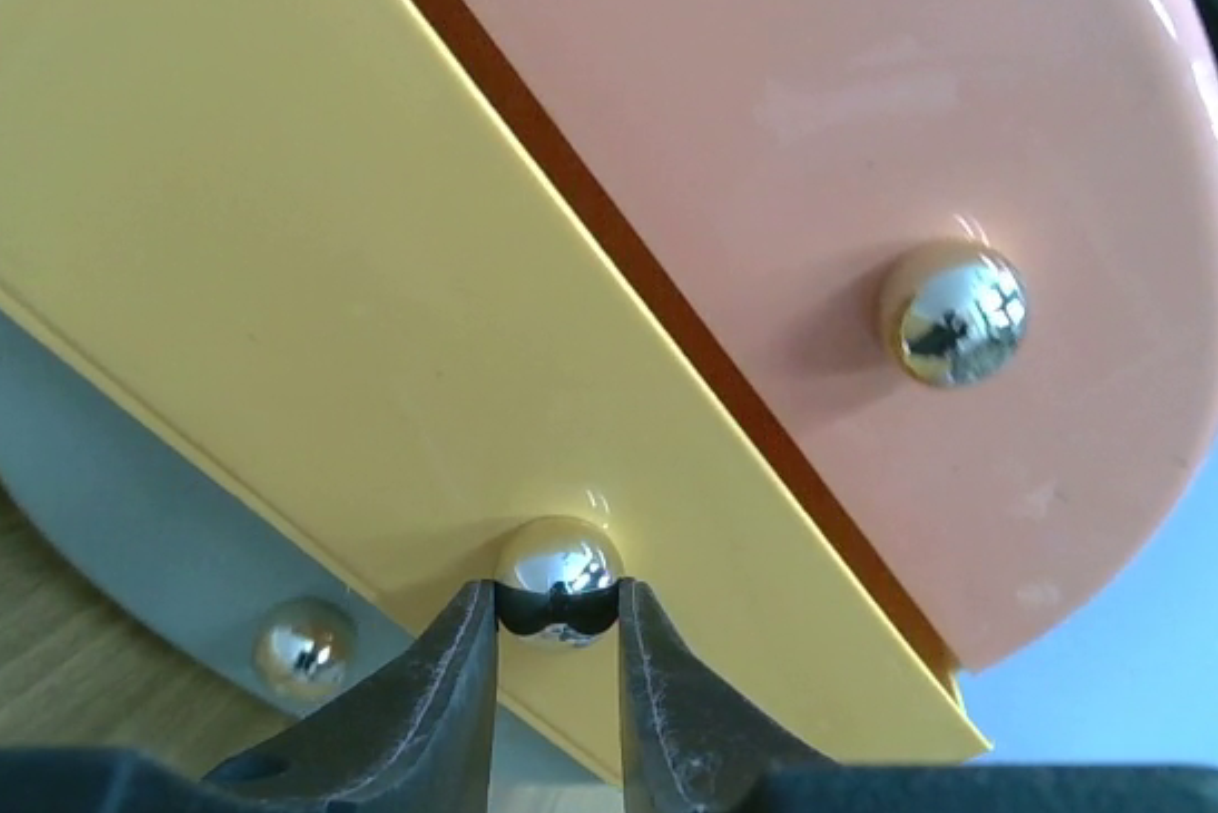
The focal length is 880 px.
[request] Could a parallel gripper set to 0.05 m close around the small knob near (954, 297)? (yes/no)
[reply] Yes
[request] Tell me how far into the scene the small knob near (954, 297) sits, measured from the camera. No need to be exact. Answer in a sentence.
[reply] Judging by eye, the small knob near (954, 297) is 0.13 m from the camera.
